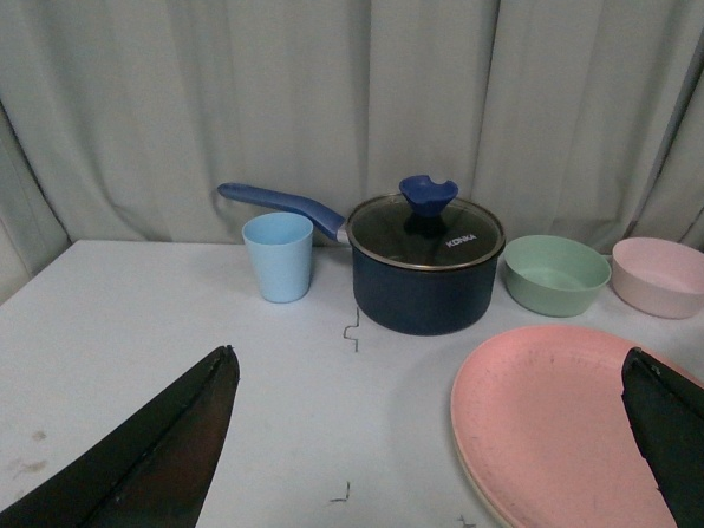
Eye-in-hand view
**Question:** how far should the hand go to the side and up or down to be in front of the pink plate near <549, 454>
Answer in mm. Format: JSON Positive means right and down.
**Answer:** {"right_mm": 125, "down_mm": 251}

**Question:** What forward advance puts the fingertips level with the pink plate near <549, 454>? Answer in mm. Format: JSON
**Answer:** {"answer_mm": 160}

